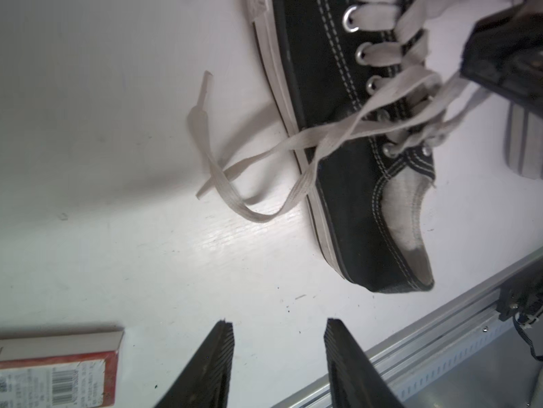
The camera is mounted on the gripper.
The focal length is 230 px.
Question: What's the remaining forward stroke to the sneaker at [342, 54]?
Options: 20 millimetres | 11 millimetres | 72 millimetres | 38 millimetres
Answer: 72 millimetres

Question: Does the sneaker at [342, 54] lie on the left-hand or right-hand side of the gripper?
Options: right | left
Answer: right

